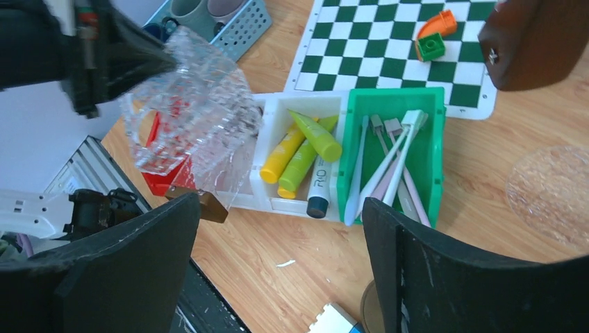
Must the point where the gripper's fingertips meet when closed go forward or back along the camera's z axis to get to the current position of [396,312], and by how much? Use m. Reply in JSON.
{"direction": "back", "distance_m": 0.049}

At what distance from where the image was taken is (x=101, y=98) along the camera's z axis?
241 millimetres

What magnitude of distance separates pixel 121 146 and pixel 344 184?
55.6cm

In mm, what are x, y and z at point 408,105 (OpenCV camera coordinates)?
(161, -81, 408)

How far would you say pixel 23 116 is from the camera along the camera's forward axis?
625 mm

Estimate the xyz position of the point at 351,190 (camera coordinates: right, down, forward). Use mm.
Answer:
(79, 34, 398)

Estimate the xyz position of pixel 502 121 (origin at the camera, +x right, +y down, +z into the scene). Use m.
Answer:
(0.291, -0.060, 0.407)

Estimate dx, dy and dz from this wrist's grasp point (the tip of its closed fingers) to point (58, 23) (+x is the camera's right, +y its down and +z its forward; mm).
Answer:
(-130, -100, 23)

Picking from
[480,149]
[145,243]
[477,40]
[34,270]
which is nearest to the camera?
[34,270]

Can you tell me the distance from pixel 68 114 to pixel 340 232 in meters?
0.675

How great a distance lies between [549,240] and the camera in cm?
34.9

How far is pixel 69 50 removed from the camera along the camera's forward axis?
18.0 cm

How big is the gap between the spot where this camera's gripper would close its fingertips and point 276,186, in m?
0.306

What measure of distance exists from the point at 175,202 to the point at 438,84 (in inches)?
17.70

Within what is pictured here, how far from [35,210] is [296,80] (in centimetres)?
45.4

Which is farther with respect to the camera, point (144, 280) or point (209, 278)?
point (209, 278)

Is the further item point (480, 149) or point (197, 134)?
point (480, 149)

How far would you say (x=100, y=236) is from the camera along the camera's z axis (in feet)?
0.293

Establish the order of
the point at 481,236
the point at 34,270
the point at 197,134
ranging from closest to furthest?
the point at 34,270, the point at 197,134, the point at 481,236

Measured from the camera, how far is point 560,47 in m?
0.342

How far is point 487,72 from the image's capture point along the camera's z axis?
43.0 cm

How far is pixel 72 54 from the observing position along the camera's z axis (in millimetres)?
183

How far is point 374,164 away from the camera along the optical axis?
1.453 ft

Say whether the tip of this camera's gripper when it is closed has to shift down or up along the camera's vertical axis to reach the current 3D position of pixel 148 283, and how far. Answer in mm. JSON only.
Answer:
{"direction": "down", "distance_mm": 21}

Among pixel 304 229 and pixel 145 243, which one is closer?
pixel 145 243

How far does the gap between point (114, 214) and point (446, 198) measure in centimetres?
54.5

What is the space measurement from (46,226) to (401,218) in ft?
1.671
